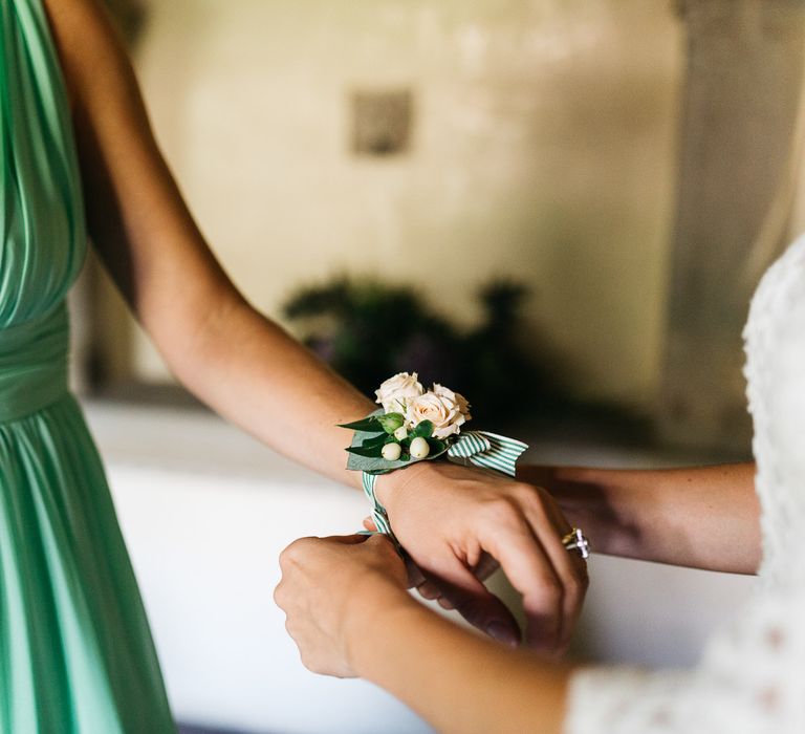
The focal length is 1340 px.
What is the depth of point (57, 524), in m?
0.798
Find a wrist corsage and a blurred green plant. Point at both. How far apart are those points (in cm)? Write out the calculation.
Wrist corsage: pixel (420, 437), depth ≈ 71.8 cm
Blurred green plant: pixel (430, 344), depth ≈ 172.9 cm
Offset in the image plane ≈ 7.2 cm
Depth offset = 172.9 − 71.8 = 101.1 cm
Total distance = √(offset in the image plane² + depth offset²) = √(7.2² + 101.1²) = 101.4 cm
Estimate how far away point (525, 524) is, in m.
0.661
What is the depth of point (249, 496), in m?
1.436
